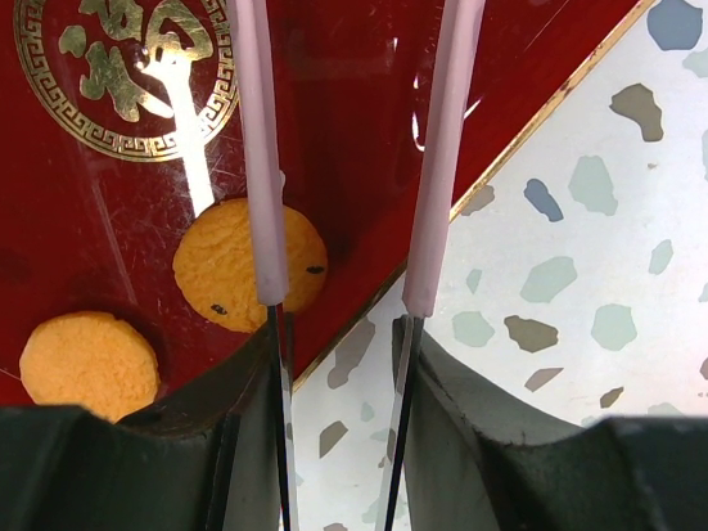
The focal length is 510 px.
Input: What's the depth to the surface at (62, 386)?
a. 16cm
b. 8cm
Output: a
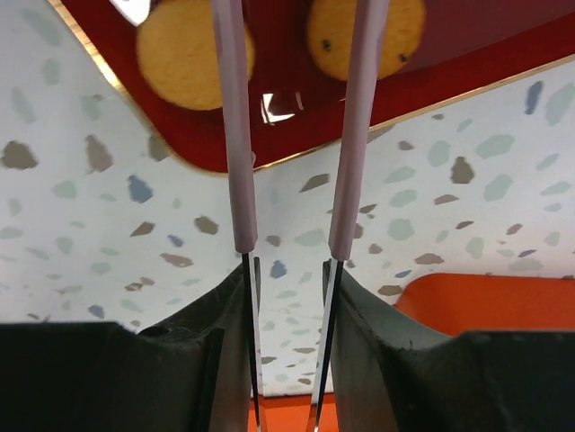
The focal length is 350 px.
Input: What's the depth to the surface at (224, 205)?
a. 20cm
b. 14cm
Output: a
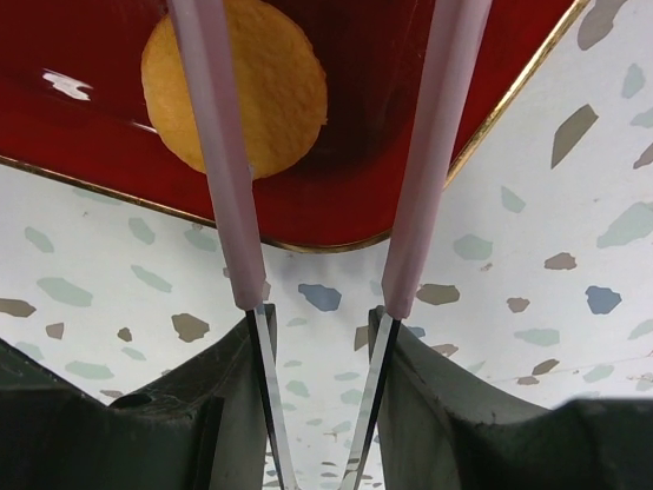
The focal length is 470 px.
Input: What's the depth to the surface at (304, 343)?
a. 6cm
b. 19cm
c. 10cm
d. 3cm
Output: b
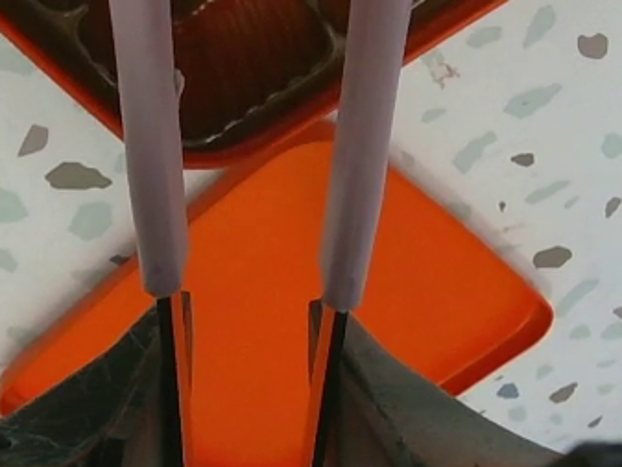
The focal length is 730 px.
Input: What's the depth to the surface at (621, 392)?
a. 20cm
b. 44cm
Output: b
